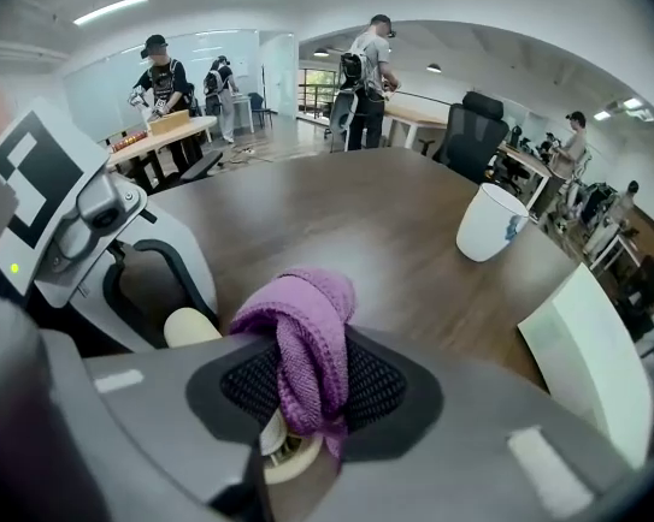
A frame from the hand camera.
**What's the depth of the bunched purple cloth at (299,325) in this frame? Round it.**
8 cm

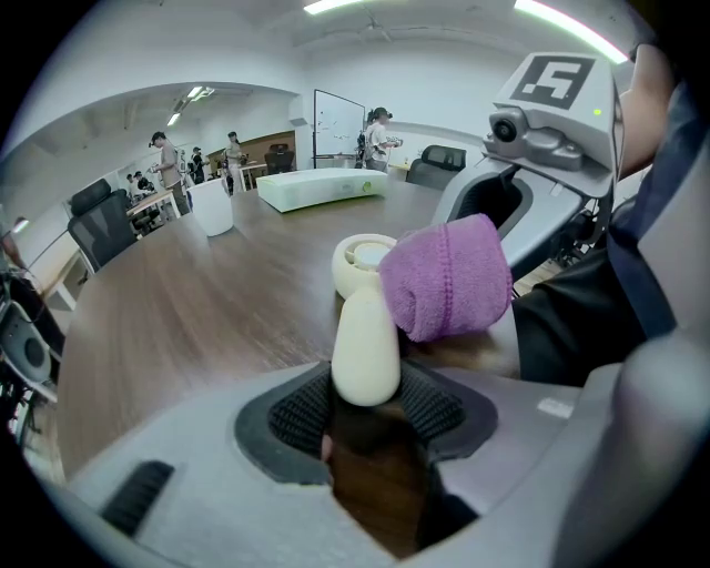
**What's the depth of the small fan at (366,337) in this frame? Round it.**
9 cm

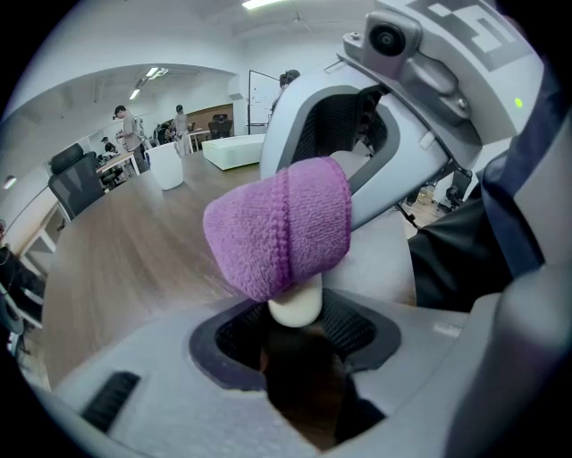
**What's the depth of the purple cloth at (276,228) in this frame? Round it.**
6 cm

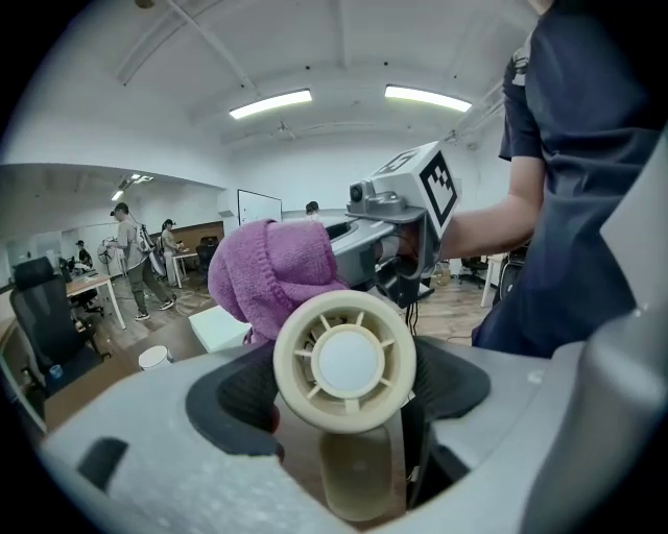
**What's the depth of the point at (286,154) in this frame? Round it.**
286 cm

